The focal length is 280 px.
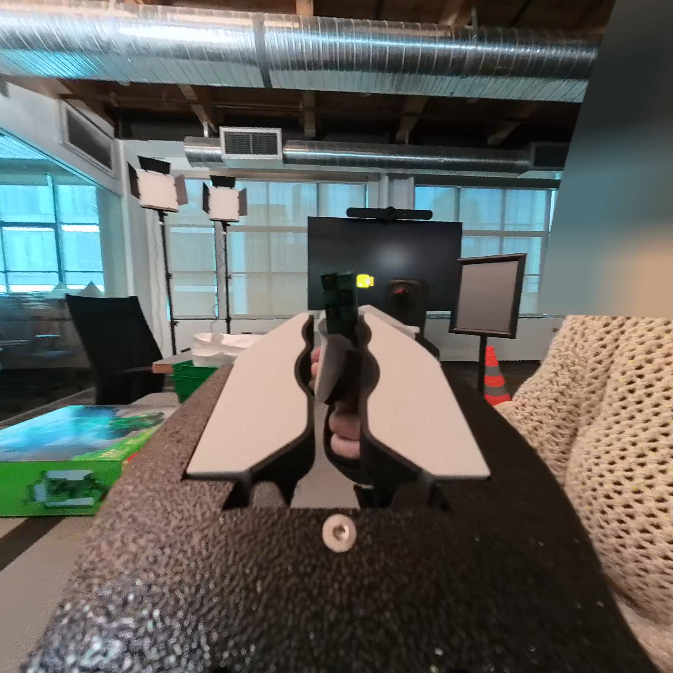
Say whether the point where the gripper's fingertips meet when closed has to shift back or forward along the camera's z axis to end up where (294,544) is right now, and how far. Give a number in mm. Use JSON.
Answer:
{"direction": "back", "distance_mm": 96}

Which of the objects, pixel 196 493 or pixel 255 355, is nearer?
pixel 196 493

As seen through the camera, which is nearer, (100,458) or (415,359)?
(415,359)

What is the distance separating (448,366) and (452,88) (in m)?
3.252

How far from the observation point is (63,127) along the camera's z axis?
2803 mm

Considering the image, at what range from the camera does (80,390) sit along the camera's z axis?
121.49 inches

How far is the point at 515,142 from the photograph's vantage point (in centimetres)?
377.6

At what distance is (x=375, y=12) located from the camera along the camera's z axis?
2431 millimetres

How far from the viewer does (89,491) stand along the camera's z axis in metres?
0.365

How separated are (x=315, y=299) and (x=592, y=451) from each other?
281.3 cm

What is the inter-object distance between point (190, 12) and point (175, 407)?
9.094 feet

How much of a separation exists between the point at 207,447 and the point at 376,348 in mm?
61

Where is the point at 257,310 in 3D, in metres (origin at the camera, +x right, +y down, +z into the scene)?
(-1.214, -0.408, 4.357)

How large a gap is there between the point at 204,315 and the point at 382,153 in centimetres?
330.7

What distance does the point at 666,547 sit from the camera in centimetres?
18.9

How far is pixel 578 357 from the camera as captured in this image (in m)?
0.288

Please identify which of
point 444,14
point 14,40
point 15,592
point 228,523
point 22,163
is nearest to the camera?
point 228,523

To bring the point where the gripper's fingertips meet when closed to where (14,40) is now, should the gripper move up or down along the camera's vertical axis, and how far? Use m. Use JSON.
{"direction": "up", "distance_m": 1.995}

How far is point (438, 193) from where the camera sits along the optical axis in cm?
443.6

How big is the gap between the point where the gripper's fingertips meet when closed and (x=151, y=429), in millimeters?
459

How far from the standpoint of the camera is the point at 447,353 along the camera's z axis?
4433 mm

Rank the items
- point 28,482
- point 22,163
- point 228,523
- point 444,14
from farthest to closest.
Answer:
point 22,163 > point 444,14 > point 28,482 > point 228,523

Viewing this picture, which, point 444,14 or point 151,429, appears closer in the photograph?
point 151,429

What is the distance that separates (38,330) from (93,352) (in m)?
2.917

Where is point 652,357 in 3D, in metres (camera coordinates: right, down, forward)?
(0.255, 0.017, 0.228)

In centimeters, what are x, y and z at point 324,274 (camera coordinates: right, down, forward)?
(-0.6, -3.0, 13.6)

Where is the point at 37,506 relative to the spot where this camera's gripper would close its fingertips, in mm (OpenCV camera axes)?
(-387, 229, 221)
